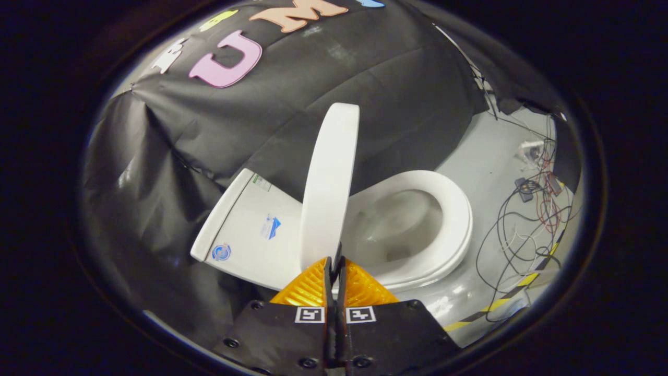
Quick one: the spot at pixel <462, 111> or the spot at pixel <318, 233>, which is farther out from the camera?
spot at pixel <462, 111>
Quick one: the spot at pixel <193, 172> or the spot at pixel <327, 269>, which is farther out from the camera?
spot at pixel <193, 172>
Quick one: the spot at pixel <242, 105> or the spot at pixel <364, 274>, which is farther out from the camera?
spot at pixel <242, 105>
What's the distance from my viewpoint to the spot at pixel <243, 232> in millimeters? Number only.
351
